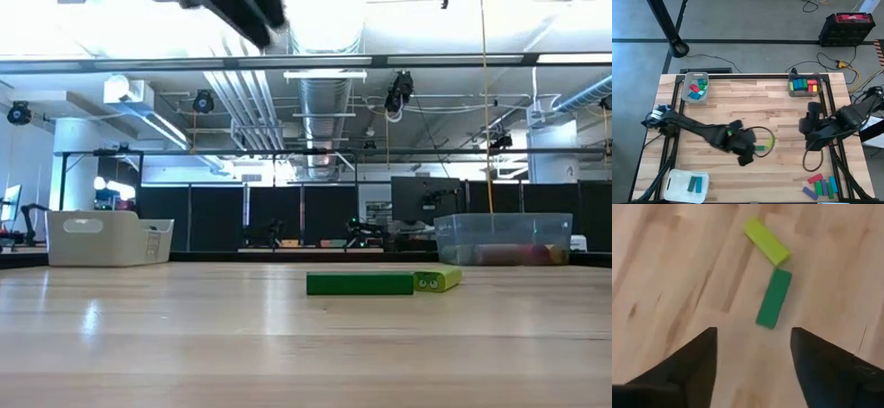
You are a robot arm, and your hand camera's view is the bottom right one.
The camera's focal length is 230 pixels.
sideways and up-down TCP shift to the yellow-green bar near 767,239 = right by 3.3 cm and up by 2.0 cm
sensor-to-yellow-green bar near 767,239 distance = 30.8 cm
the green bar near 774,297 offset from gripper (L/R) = right by 4.0 cm
